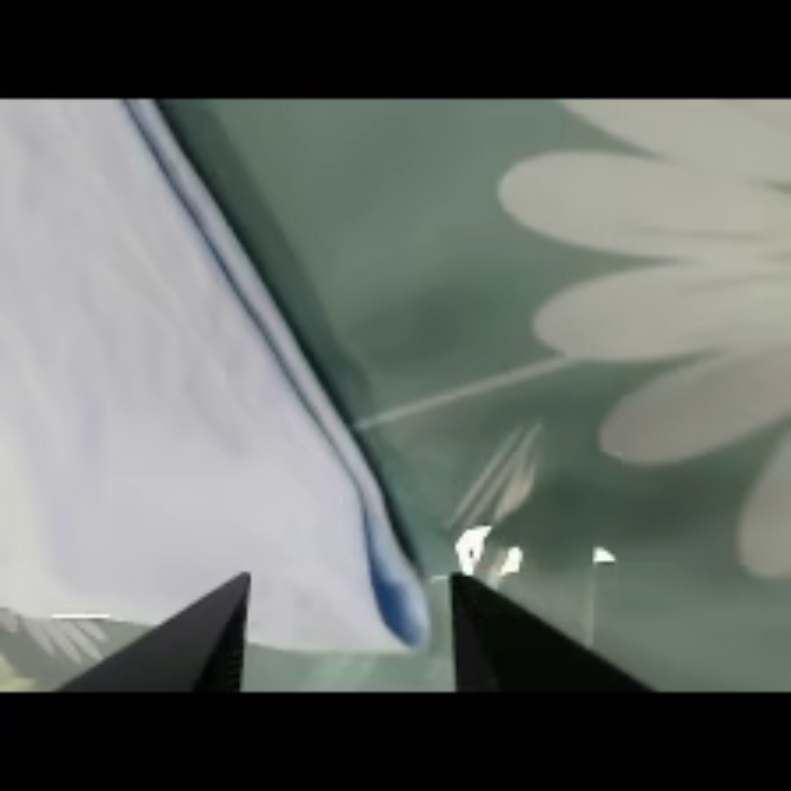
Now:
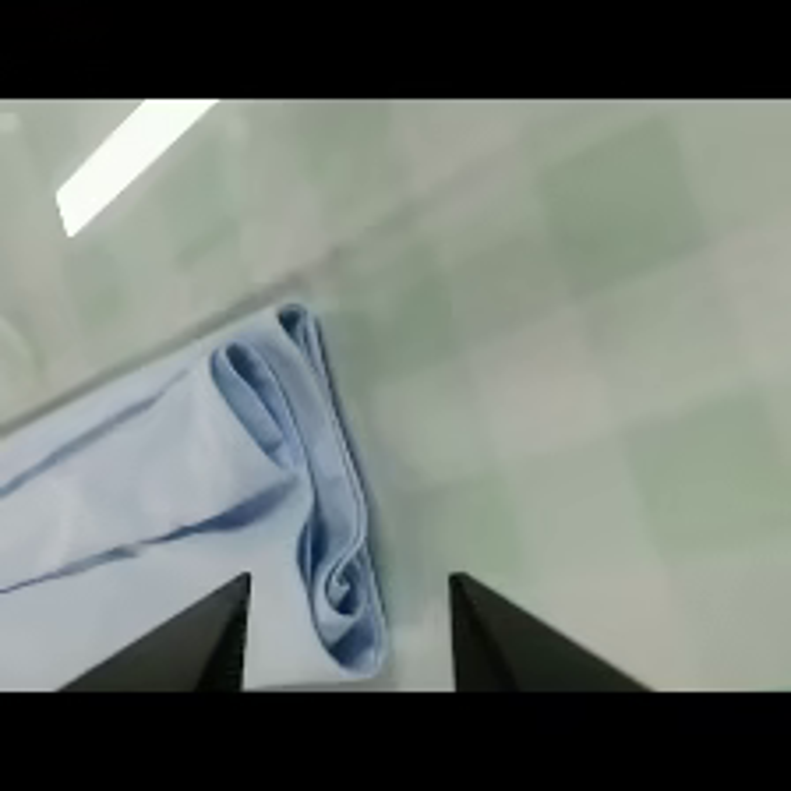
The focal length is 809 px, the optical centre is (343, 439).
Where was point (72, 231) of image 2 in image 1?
out of view
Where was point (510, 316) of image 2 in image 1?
out of view
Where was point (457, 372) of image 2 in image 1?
out of view
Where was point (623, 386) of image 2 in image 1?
out of view
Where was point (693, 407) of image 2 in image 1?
out of view
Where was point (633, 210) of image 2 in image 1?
out of view
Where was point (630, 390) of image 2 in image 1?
out of view
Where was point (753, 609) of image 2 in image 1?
out of view
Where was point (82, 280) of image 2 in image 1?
out of view
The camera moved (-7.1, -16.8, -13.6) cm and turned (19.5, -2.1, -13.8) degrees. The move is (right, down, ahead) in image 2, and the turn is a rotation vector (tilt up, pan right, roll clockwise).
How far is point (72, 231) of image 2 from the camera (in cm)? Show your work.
Match in image 1: out of view, so can't triangulate
Depth ≈ 39.8 cm
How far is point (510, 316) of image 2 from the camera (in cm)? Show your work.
Match in image 1: out of view, so can't triangulate
Depth ≈ 26.0 cm
